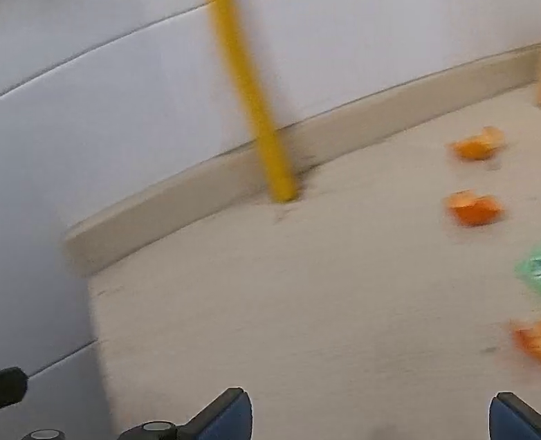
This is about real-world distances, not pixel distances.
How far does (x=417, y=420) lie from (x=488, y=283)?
0.349 feet

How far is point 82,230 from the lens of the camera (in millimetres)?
412

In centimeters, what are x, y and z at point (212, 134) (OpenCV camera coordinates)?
(-5.0, -7.2, 43.0)

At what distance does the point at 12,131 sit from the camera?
0.36m

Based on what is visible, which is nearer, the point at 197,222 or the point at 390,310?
the point at 390,310

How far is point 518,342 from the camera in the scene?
0.25m

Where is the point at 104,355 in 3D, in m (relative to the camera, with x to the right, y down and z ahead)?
(-0.124, 0.094, 0.354)

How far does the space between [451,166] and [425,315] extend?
16.7cm

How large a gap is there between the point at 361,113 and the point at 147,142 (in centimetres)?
19.1

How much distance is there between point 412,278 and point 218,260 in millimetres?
153

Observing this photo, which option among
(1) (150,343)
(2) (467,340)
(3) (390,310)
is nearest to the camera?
(2) (467,340)

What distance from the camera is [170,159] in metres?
0.43

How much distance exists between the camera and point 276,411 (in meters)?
0.27

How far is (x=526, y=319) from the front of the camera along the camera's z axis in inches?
10.47

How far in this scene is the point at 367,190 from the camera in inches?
16.33

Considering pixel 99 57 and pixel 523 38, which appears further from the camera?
pixel 523 38

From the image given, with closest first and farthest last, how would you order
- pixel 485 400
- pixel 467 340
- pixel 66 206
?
pixel 485 400, pixel 467 340, pixel 66 206

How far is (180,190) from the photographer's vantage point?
429mm

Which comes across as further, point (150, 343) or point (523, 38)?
point (523, 38)

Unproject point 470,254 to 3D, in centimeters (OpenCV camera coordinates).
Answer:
(13.2, 2.1, 32.3)

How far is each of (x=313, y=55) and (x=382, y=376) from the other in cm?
28.4

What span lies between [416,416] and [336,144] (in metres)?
0.28

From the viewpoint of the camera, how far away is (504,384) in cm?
23.7
